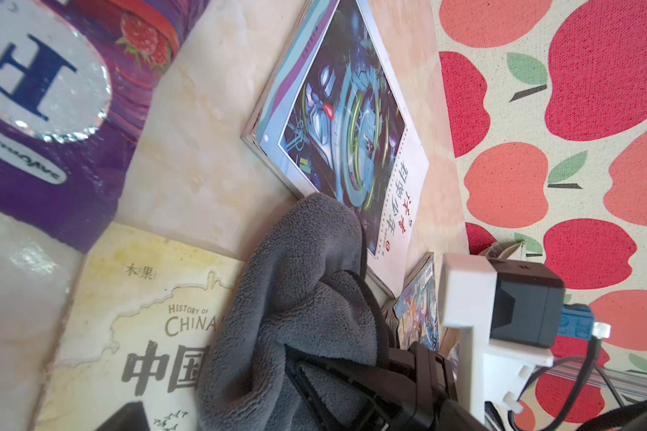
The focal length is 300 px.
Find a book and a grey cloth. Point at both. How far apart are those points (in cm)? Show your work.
Book: at (329, 128), depth ≈ 24.1 cm
Grey cloth: at (302, 305), depth ≈ 17.1 cm
Difference across the image ≈ 12.1 cm
Depth difference = 24.1 - 17.1 = 7.0 cm
Distance = √(difference across the image² + depth difference²) = √(12.1² + 7.0²) = 14.0 cm
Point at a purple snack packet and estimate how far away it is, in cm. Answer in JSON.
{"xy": [13, 70], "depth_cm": 9.0}
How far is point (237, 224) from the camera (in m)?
0.18
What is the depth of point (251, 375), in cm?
16.9
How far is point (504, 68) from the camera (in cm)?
45.3
